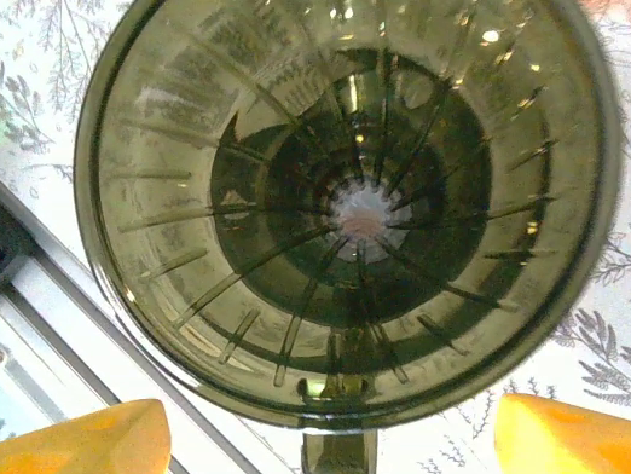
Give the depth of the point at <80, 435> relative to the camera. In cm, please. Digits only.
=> 7.4
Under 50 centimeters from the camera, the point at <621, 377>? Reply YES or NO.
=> YES
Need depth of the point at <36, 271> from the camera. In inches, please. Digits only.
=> 11.7
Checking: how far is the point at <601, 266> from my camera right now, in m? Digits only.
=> 0.235
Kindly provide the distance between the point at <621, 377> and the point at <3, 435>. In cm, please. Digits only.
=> 35.1
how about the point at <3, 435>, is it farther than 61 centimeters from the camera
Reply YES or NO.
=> NO
